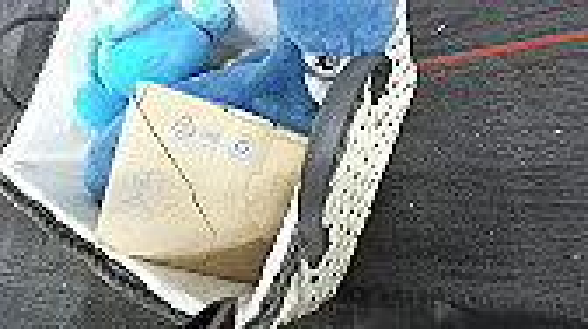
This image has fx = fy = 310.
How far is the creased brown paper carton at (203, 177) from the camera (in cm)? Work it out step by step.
Physical size ≈ 12.9 cm
Endpoints: (179, 262), (223, 107)
Size in pixels = √((223 − 179)² + (262 − 107)²) = 161 px
Depth = focal length × physical size ÷ size in pixels = 310 × 12.9 ÷ 161 = 24.8 cm
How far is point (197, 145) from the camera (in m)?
0.223
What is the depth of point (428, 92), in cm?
33.9
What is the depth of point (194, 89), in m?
0.324
